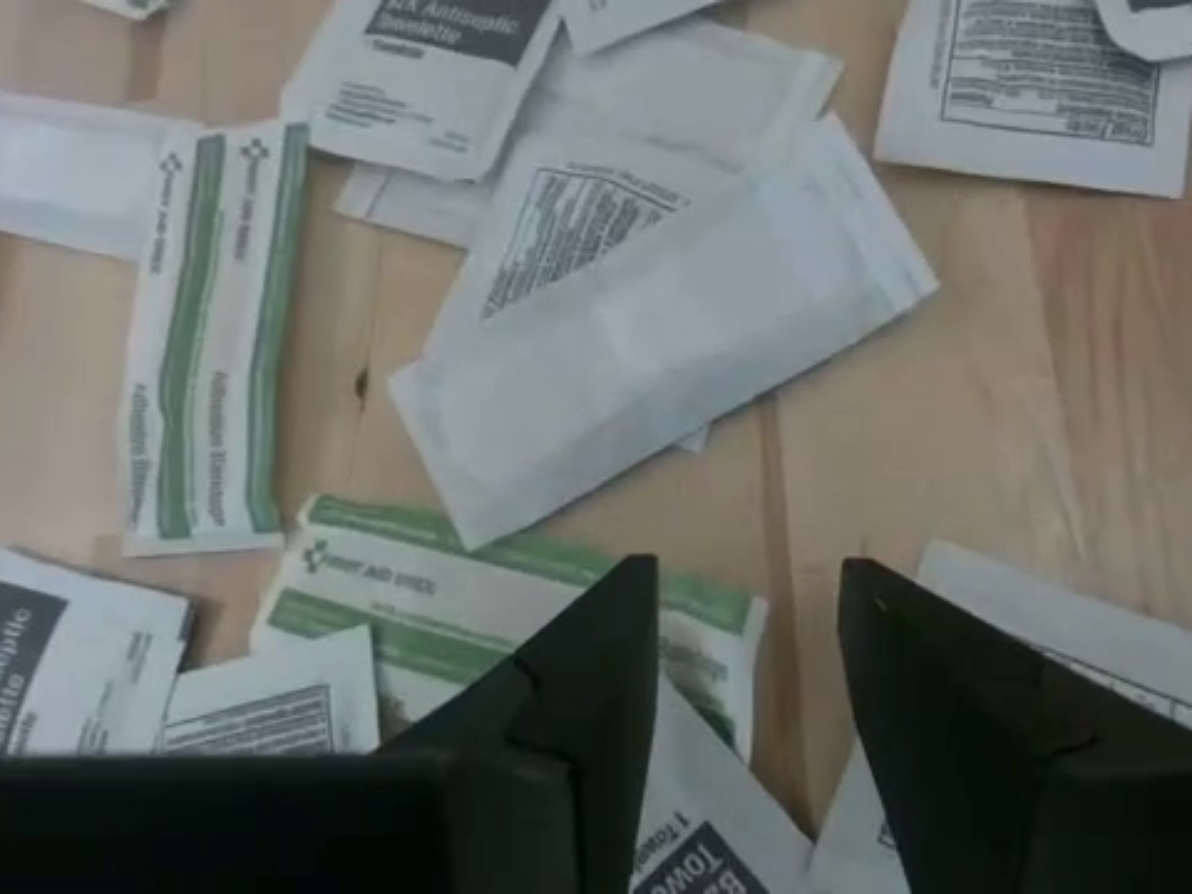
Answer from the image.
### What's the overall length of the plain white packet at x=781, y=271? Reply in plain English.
Probably 8.6 centimetres.

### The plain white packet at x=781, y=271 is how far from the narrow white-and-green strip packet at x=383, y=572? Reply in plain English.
That's roughly 8.1 centimetres.

